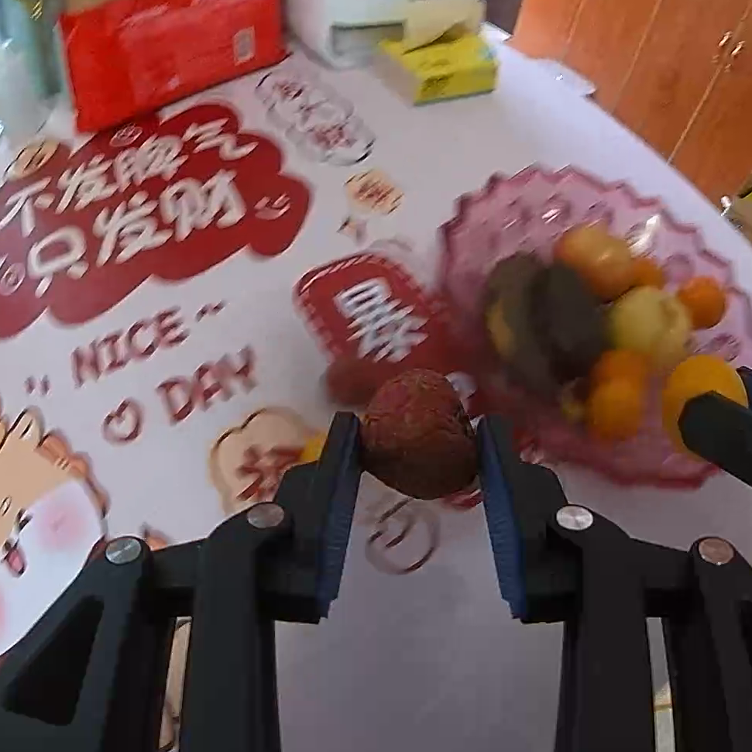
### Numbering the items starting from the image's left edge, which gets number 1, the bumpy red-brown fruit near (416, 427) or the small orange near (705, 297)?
the bumpy red-brown fruit

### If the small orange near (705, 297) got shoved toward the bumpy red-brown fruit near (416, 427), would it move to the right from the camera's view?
no

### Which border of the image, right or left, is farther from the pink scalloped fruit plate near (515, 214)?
left

